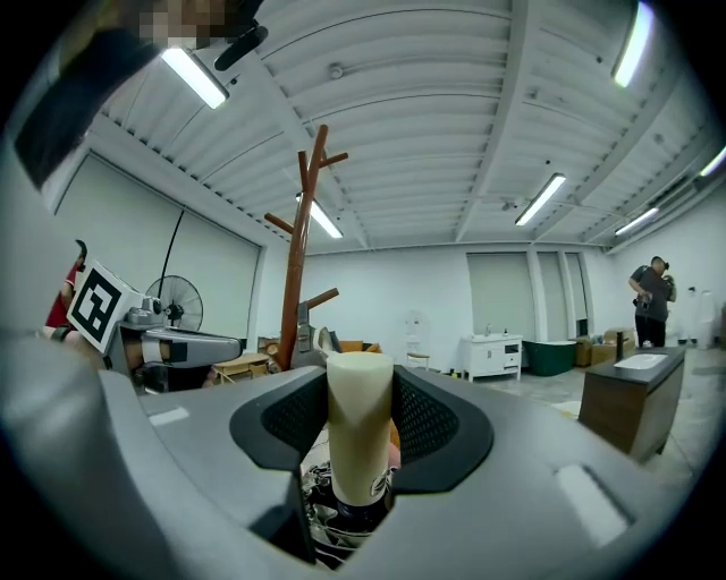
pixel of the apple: no apple in this image
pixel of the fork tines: not in this picture
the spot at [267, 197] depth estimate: 2.34 meters
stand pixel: [298, 271]
